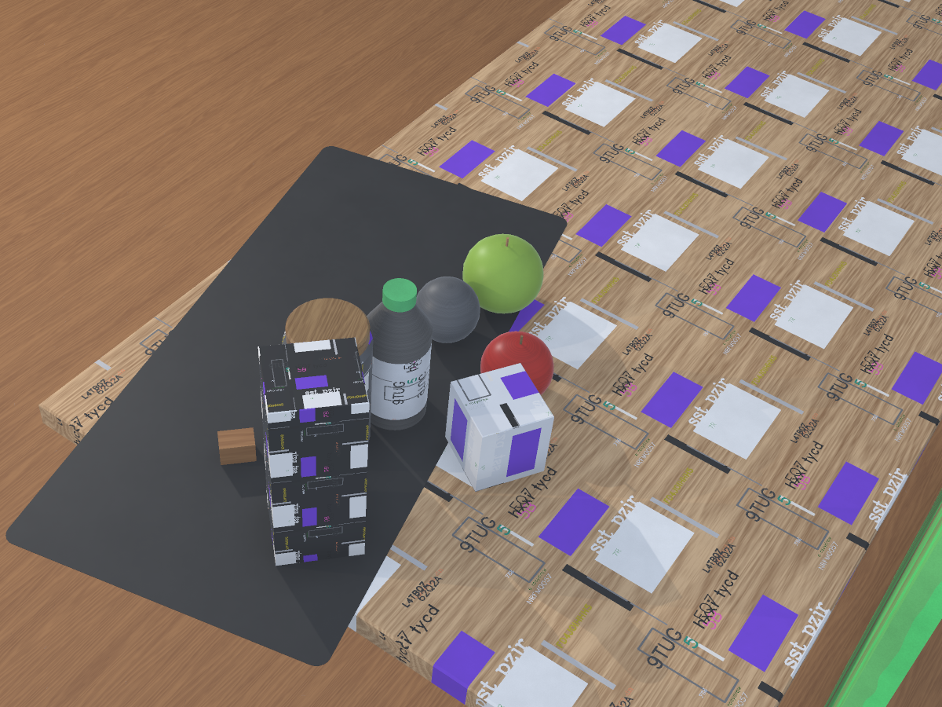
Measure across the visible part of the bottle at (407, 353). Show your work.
Physical span ≈ 5.2 cm
Opposite edges: (373, 355), (430, 353)
Span in pixels = √((430 − 373)² + (355 − 353)²) = 57 px
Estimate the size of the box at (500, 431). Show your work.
Physical span ≈ 10.3 cm
Opposite edges: (483, 373), (515, 479)
Span in pixels = √((515 − 483)² + (479 − 373)²) = 111 px
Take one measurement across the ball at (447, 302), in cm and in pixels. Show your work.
Physical span ≈ 6.4 cm
Opposite edges: (437, 278), (463, 338)
Span in pixels = √((463 − 437)² + (338 − 278)²) = 65 px
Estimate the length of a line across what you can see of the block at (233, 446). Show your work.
Physical span ≈ 3.1 cm
Opposite edges: (219, 448), (254, 444)
Span in pixels = √((254 − 219)² + (448 − 444)²) = 35 px
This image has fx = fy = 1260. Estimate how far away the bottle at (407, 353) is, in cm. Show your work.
Depth = focal length × physical span ÷ span in pixels = 1260 × 5.2 ÷ 57 = 114.9 cm
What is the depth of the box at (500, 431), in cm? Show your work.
Depth = focal length × physical span ÷ span in pixels = 1260 × 10.3 ÷ 111 = 116.9 cm
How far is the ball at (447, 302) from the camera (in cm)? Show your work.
Depth = focal length × physical span ÷ span in pixels = 1260 × 6.4 ÷ 65 = 124.1 cm
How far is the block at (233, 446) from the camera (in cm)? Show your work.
Depth = focal length × physical span ÷ span in pixels = 1260 × 3.1 ÷ 35 = 111.6 cm
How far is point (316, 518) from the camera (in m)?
1.042
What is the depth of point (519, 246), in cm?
127.9
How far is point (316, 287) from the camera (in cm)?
132.3
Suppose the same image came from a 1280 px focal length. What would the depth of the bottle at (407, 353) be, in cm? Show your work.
Depth = focal length × physical span ÷ span in pixels = 1280 × 5.2 ÷ 57 = 116.8 cm
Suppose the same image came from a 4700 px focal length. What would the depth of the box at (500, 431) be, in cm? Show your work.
Depth = focal length × physical span ÷ span in pixels = 4700 × 10.3 ÷ 111 = 436.1 cm
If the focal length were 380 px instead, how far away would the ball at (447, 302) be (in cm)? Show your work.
Depth = focal length × physical span ÷ span in pixels = 380 × 6.4 ÷ 65 = 37.4 cm
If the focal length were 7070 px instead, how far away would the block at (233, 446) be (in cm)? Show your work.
Depth = focal length × physical span ÷ span in pixels = 7070 × 3.1 ÷ 35 = 626.2 cm
